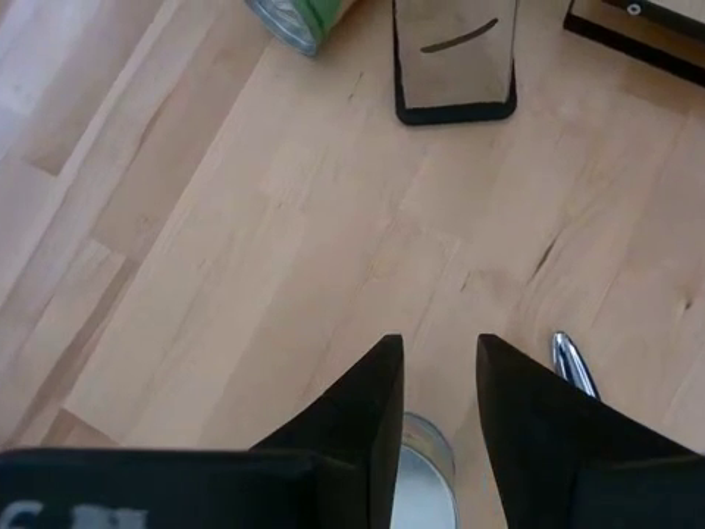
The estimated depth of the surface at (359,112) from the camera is 0.323 m.
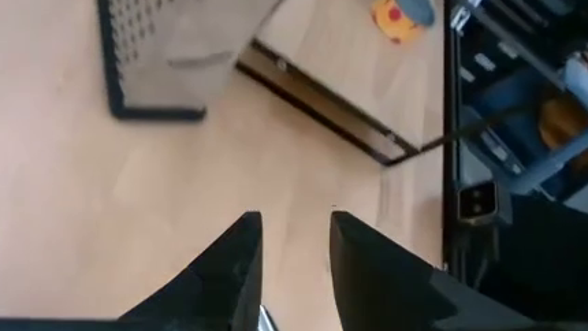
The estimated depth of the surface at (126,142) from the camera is 0.313 m.
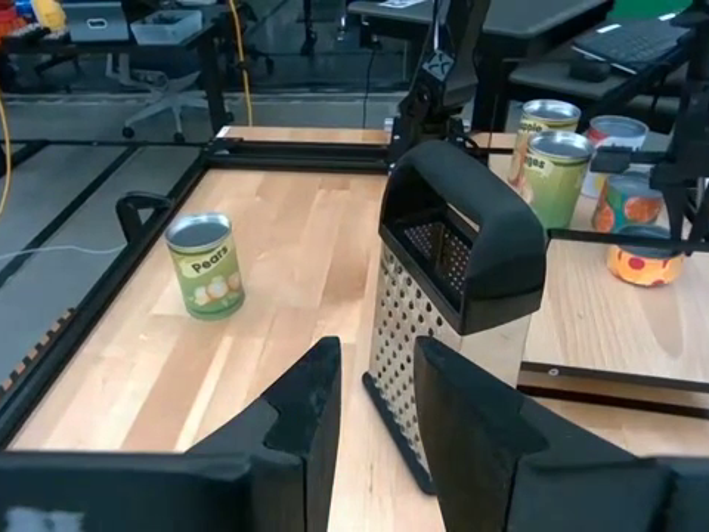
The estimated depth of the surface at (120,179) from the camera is 2.457 m.
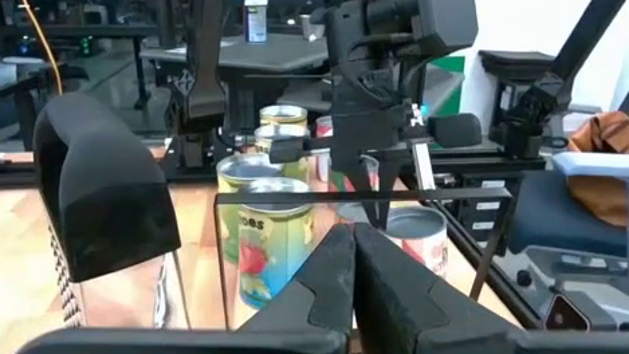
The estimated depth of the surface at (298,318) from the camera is 0.061 m.
